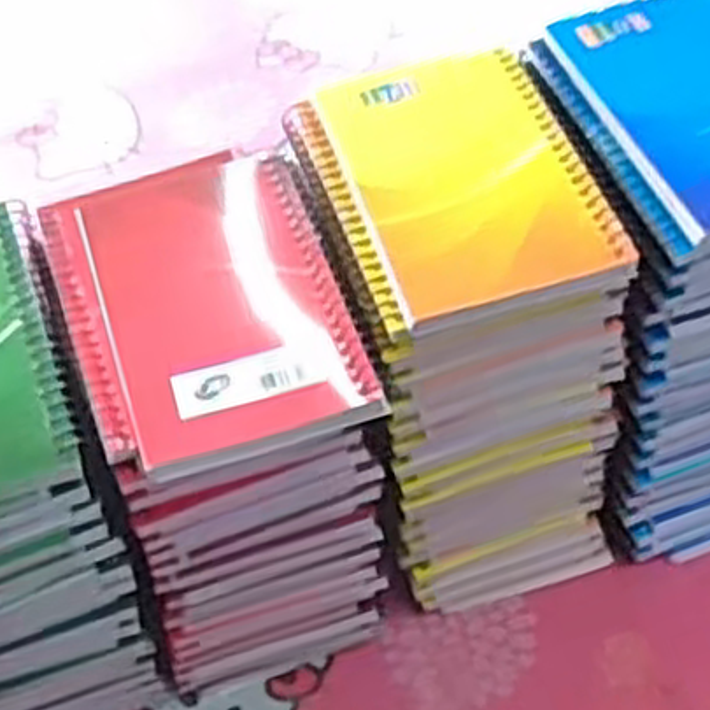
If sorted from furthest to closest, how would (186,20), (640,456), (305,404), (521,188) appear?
(186,20) > (640,456) > (521,188) > (305,404)

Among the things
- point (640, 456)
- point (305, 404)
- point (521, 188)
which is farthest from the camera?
point (640, 456)

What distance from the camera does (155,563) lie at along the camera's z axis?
45.0cm

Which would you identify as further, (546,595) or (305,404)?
(546,595)

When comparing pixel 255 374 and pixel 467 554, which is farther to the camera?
pixel 467 554

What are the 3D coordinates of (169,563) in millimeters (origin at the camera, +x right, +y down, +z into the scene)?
(-68, 77, 453)

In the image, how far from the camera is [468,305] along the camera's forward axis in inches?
16.66

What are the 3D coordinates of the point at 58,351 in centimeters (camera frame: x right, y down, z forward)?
(-10.4, -0.1, 43.8)

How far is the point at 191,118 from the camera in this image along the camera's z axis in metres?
0.799

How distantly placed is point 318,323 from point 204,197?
0.083 meters

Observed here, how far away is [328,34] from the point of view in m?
0.838

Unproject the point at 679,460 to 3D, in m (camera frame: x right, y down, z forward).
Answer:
(0.137, 0.044, 0.519)

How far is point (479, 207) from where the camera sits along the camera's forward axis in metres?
0.450

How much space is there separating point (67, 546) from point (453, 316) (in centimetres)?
15.5

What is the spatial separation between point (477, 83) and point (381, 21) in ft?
1.190

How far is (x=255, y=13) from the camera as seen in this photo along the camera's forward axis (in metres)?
0.858

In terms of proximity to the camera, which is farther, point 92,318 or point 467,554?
point 467,554

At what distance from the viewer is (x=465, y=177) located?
46.0cm

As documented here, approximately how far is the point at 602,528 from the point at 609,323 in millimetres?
132

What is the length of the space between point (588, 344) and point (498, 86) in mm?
110

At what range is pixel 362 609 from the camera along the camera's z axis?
0.519m

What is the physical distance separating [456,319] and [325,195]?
0.078 meters

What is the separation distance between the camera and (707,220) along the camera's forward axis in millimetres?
436
